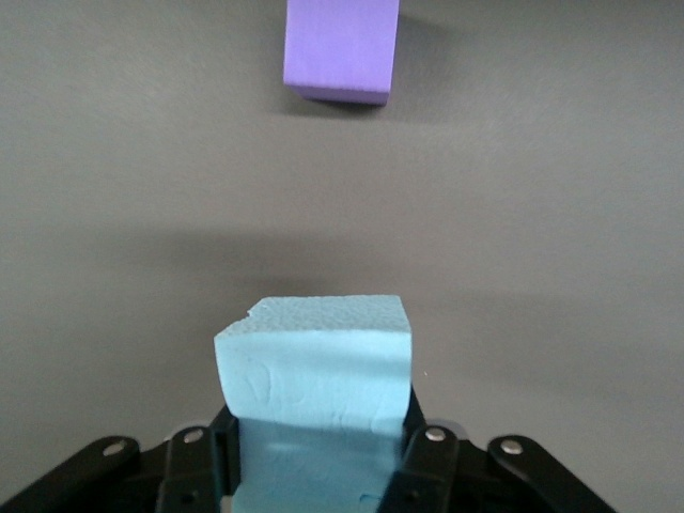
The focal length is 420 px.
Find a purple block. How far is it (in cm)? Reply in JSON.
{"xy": [338, 40], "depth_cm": 22.6}
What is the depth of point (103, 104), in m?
0.298
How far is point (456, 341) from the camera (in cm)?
32.2
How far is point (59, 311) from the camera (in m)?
0.339
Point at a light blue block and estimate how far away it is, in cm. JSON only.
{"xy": [314, 369], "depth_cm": 13.2}
